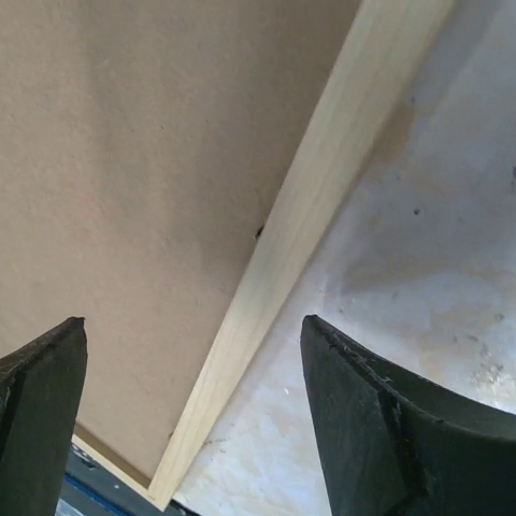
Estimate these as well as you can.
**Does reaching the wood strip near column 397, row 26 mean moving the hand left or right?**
right

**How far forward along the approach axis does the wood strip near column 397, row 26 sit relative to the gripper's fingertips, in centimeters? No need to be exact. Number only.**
2

